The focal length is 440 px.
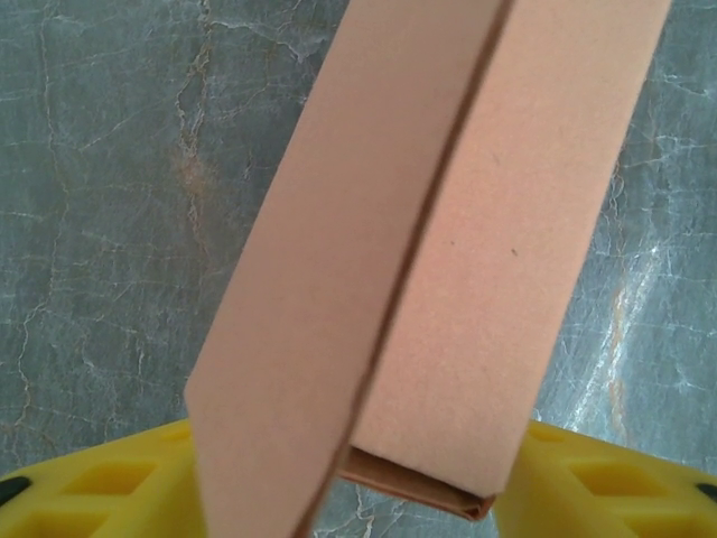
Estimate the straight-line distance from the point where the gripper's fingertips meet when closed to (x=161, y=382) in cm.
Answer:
10.1

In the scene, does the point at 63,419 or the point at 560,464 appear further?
the point at 63,419

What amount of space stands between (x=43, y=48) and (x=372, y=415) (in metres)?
0.200

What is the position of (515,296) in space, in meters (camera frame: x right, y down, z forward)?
(0.024, 0.004, 0.064)

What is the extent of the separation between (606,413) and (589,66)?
13.5 cm

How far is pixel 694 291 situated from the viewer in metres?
0.162

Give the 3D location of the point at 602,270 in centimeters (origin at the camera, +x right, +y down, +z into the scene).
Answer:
(9.3, 0.0, 16.3)

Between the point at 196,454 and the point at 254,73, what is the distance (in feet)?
0.478

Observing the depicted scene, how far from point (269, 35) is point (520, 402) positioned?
0.545 ft

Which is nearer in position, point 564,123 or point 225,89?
point 564,123

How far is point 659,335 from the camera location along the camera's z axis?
0.530ft

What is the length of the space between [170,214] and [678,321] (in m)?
0.194

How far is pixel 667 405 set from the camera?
0.160 metres

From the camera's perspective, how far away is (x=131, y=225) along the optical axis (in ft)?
0.550

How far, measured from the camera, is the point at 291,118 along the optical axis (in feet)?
0.557

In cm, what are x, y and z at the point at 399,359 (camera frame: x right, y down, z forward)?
(0.6, 1.2, 6.2)

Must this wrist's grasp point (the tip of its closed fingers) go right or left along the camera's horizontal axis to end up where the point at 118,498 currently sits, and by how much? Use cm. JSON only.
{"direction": "left", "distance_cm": 3.3}

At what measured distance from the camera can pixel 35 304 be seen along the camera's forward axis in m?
0.166

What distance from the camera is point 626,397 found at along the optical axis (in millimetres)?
160

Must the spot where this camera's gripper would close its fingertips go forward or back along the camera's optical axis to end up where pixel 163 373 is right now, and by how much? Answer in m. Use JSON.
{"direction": "forward", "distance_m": 0.070}

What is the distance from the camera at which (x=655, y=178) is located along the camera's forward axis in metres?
0.166

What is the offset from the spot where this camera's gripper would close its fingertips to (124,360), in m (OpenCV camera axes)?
(-0.087, -0.001, 0.070)

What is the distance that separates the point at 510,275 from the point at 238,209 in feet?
0.411

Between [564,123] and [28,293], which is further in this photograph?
[28,293]

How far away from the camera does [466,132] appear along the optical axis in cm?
6.6
